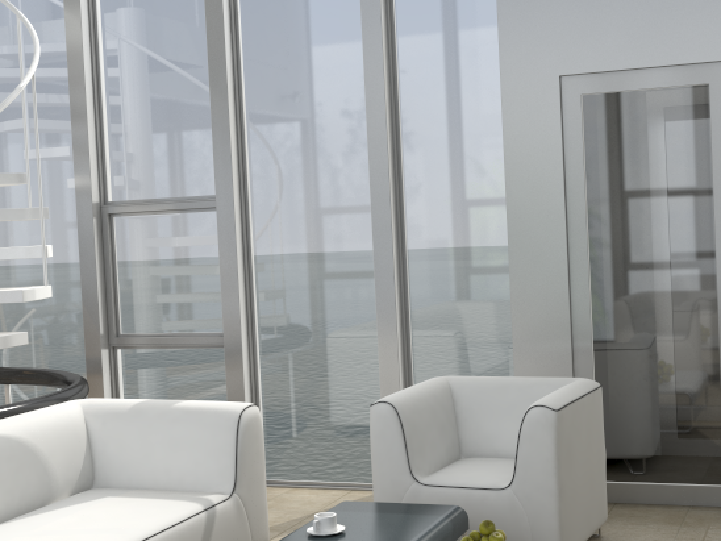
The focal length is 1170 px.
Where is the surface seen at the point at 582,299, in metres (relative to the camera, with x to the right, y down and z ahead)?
(1.09, 0.14, 5.69)

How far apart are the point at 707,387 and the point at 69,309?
3696 mm

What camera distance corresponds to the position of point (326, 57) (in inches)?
246

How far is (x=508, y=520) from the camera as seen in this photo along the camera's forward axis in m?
4.56

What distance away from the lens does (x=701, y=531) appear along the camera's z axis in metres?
5.11

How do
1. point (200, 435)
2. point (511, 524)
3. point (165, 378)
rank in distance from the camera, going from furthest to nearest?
point (165, 378) > point (200, 435) > point (511, 524)

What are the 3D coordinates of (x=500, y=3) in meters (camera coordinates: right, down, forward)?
(0.69, -1.32, 5.74)

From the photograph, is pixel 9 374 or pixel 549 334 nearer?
pixel 549 334

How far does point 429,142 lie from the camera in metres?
6.05

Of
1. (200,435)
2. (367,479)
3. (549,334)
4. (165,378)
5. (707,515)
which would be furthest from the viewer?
(165,378)

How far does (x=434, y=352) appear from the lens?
6106 mm

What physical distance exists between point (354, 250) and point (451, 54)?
1153 millimetres

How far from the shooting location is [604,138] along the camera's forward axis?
18.4ft

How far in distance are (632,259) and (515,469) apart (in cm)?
151

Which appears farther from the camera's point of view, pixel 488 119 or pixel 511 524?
pixel 488 119

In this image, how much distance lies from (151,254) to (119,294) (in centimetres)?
33

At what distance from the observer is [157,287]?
6.73 meters

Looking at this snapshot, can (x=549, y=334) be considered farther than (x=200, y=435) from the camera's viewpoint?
Yes

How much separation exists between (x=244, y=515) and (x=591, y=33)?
9.12 ft

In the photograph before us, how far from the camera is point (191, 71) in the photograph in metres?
6.56

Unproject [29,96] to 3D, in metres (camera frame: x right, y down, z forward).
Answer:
(-1.96, -1.03, 6.99)

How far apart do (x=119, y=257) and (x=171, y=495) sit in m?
2.42

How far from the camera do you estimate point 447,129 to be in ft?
19.7
